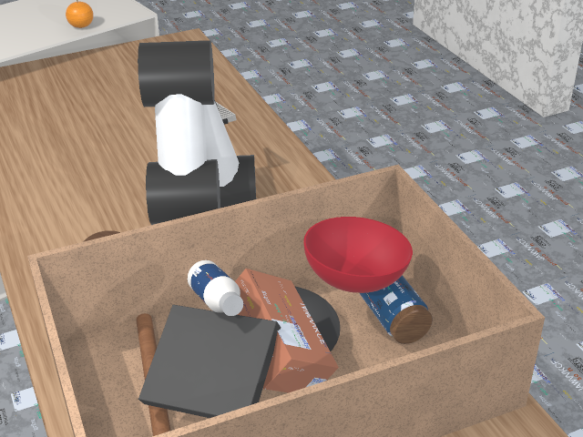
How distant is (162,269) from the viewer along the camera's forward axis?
133.5 cm

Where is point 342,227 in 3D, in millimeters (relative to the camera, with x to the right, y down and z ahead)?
(82, 14, 1375)

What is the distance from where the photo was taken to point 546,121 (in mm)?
3066

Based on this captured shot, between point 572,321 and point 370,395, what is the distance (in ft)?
4.36

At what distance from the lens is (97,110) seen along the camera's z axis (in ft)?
6.32

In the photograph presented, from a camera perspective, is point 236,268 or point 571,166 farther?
point 571,166

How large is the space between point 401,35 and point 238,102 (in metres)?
1.88

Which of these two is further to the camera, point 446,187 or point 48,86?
point 446,187

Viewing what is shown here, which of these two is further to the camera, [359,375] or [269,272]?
[269,272]

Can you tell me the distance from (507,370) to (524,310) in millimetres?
83

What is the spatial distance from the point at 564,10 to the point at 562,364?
1.29 m

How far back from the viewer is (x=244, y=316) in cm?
117.6

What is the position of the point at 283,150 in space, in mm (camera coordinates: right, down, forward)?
(-16, -140, 1780)

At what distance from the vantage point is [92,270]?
1285mm

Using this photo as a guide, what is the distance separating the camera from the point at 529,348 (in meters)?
1.15

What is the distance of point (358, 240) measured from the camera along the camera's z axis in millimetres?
1378

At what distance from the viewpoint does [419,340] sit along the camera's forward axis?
132.6 cm
